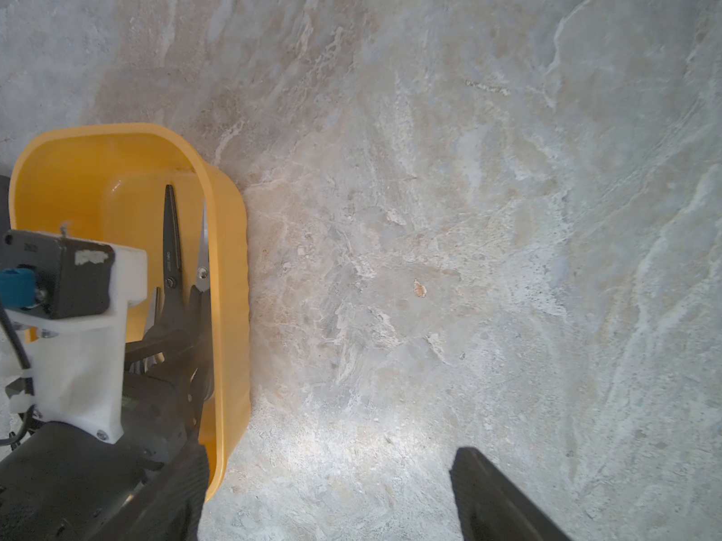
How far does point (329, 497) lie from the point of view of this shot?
Approximately 25.5 cm.
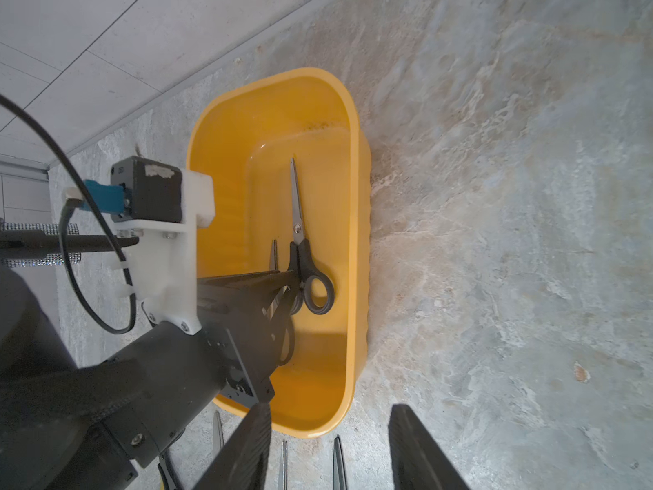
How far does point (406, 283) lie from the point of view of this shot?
Approximately 22.9 cm.
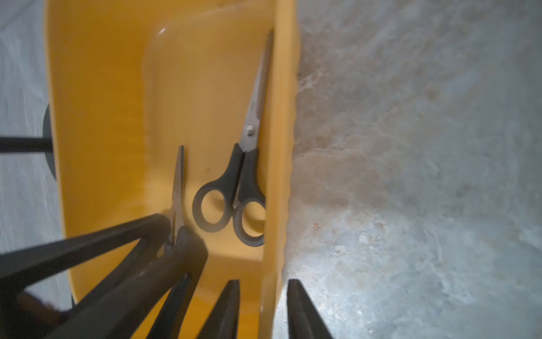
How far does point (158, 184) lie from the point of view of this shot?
Approximately 19.7 cm.
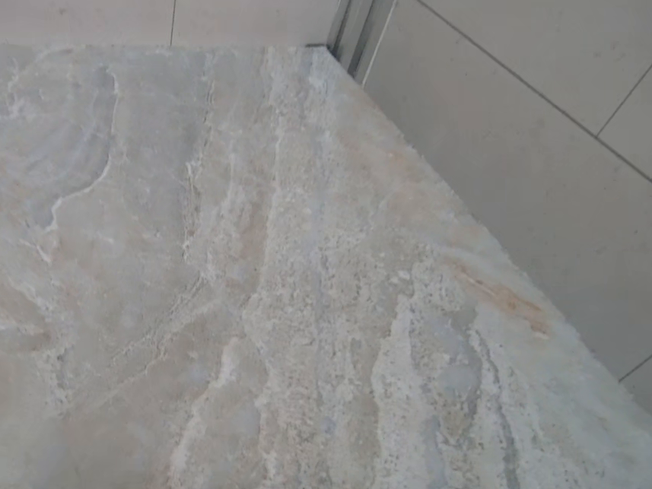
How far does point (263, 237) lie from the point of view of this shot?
Approximately 27.3 cm.
